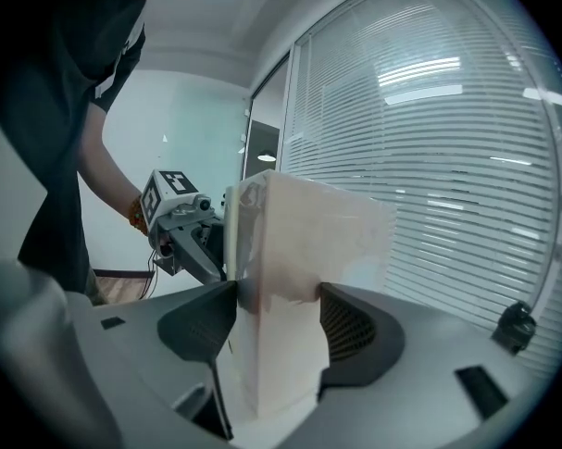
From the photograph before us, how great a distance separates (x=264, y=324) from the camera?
81 mm

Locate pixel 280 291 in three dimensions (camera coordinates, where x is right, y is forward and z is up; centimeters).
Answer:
(-0.1, 8.2, -4.1)

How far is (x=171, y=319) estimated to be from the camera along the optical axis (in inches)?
1.61

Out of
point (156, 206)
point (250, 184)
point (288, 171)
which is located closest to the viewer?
point (250, 184)

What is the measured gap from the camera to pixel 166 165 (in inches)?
44.01

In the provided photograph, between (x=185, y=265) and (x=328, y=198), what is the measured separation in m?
0.171

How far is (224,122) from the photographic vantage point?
1.302 metres

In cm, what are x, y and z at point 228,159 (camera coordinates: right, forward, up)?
(-60.4, 144.1, 73.7)

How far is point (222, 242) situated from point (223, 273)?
0.083 metres

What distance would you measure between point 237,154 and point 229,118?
1.442 ft

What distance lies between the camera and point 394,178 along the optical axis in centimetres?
32.7

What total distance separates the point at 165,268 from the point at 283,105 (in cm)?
105.6

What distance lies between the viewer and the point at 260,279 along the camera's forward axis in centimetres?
7.7

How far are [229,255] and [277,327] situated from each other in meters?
0.062

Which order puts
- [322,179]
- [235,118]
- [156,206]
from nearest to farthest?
[156,206]
[322,179]
[235,118]

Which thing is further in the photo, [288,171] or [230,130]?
[230,130]

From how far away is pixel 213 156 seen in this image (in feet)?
4.434

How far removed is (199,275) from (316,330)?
13.0 centimetres

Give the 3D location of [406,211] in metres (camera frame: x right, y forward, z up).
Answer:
(0.341, 0.303, 0.031)

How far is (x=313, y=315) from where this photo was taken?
94 mm

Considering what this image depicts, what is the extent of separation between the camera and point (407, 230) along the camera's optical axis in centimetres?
30.1

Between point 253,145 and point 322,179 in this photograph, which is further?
point 253,145

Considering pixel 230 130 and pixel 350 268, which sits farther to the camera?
pixel 230 130
